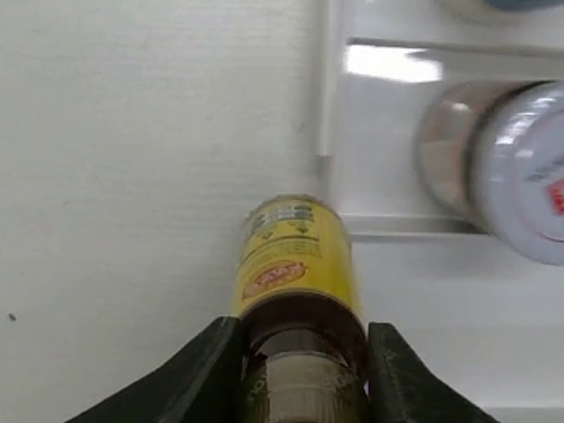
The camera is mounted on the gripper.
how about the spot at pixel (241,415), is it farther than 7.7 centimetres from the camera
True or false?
true
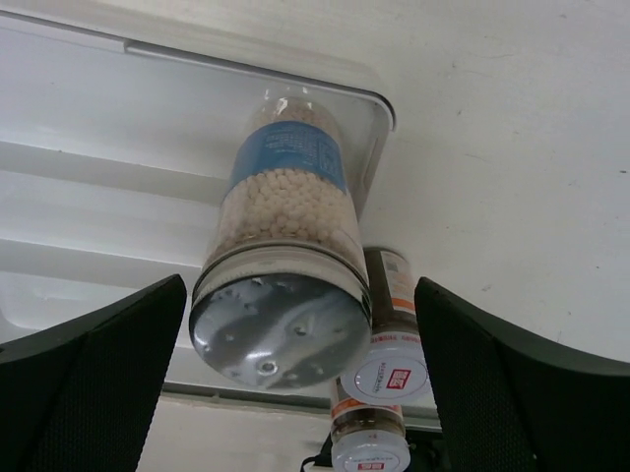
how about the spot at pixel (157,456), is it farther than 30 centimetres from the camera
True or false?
true
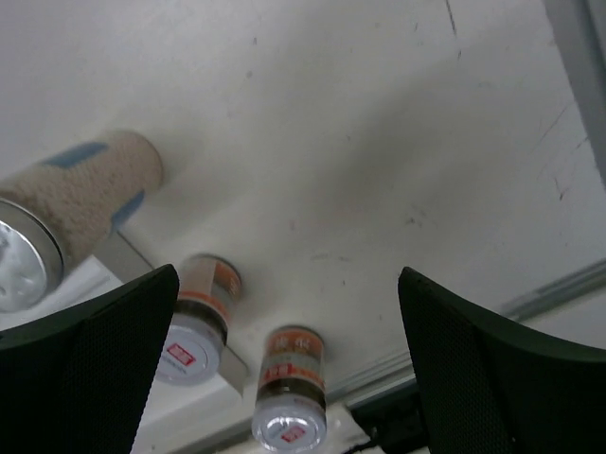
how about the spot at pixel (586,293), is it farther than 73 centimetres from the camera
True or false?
false
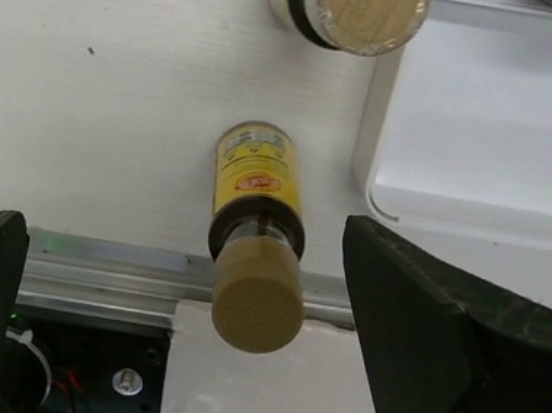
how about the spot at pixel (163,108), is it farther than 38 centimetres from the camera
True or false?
false
